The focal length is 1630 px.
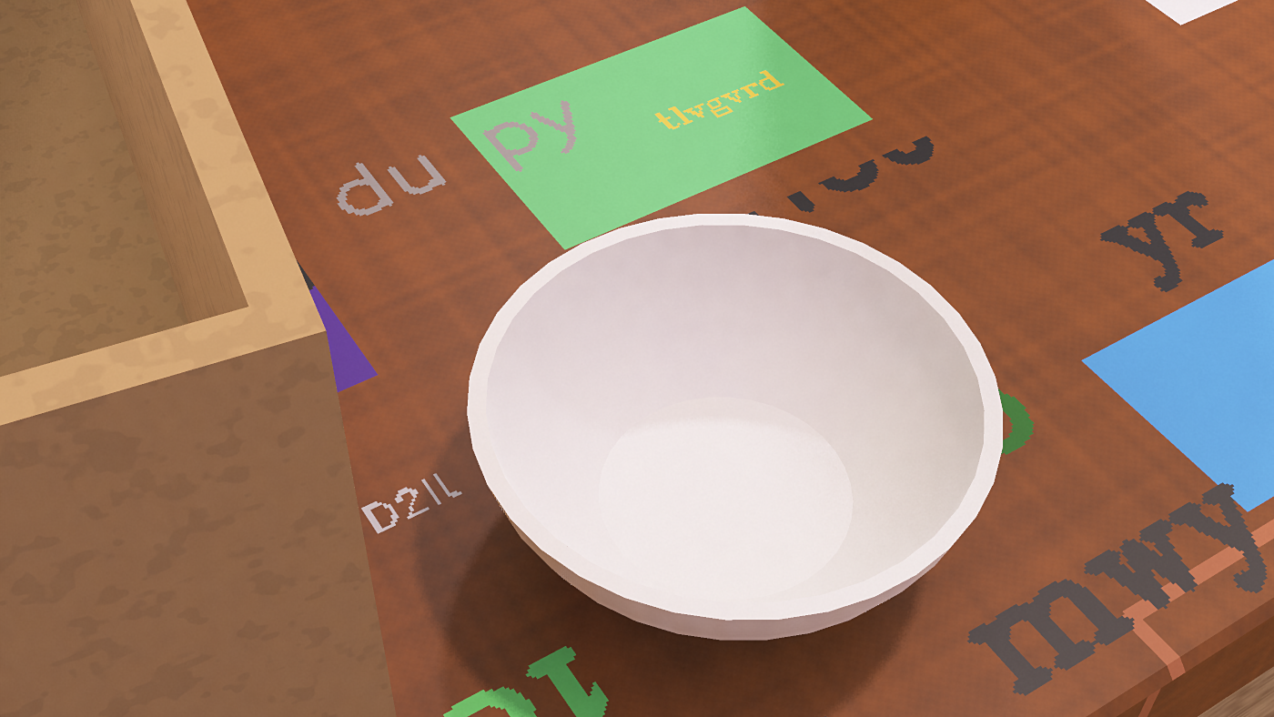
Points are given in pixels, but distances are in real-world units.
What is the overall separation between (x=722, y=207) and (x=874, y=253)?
59 millimetres

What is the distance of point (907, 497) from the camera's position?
27.7cm

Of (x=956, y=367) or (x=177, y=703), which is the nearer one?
(x=177, y=703)

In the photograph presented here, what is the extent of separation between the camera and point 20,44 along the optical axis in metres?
0.370

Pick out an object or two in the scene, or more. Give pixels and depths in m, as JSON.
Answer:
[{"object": "bowl", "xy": [734, 424], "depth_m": 0.296}]

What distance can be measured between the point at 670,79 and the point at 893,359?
0.109 m

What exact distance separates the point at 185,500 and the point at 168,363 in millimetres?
18

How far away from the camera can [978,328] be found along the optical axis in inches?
12.55

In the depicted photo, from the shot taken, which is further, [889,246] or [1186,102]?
[1186,102]

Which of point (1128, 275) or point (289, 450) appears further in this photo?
point (1128, 275)

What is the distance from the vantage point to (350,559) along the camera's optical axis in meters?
0.177

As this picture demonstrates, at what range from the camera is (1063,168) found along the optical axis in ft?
1.152

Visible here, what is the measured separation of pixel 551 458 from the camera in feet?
0.925

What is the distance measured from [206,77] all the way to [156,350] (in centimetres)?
4.0

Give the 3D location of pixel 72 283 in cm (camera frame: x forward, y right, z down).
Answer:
(31.9, -11.0, -1.5)

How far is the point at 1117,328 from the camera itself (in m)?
0.319

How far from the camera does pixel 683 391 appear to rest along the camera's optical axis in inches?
11.80

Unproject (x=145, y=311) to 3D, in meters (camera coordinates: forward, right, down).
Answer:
(0.314, -0.095, -0.009)
